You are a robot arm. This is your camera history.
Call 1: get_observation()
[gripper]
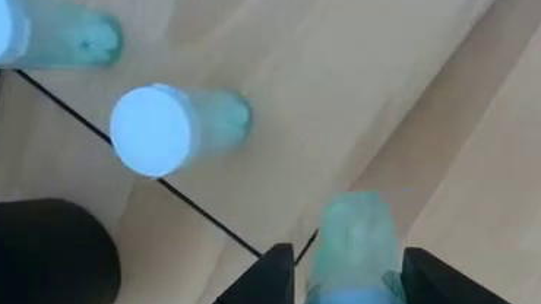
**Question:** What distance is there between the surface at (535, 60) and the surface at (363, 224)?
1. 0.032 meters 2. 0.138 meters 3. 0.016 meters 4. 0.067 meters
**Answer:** 2.

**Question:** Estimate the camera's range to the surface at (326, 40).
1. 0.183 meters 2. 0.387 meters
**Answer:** 1.

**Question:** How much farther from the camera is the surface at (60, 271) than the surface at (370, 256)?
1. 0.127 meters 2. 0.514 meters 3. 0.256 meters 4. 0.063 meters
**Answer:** 1.

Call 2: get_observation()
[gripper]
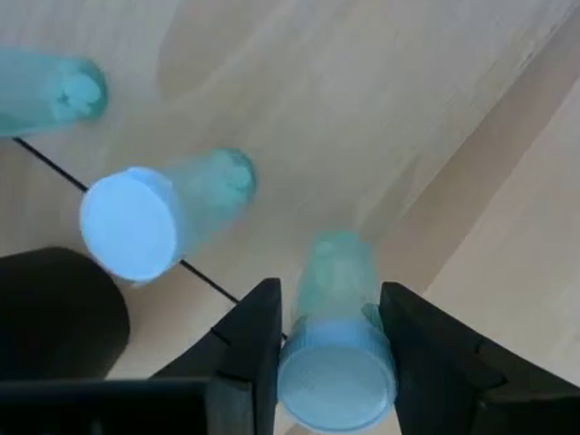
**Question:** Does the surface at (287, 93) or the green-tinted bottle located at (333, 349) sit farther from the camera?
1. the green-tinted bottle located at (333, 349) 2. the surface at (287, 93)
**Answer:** 2.

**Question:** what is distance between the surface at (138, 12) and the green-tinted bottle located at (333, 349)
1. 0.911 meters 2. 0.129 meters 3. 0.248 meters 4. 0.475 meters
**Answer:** 2.

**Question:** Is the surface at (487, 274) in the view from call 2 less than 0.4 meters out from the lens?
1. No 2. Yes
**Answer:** 2.

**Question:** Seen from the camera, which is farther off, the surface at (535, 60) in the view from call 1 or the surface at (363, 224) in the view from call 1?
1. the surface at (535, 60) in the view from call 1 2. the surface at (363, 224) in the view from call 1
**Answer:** 1.

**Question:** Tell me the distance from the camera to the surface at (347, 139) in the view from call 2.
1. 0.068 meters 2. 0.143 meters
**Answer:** 2.

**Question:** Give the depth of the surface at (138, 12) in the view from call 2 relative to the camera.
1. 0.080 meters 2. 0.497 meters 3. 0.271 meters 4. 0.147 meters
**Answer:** 4.

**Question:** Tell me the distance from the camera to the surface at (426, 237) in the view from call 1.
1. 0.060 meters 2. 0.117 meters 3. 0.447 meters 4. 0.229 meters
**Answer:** 4.

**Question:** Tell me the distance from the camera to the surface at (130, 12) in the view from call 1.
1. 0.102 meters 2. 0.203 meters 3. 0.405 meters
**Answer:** 2.

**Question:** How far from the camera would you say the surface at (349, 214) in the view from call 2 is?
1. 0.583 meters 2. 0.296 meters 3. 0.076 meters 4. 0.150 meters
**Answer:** 4.

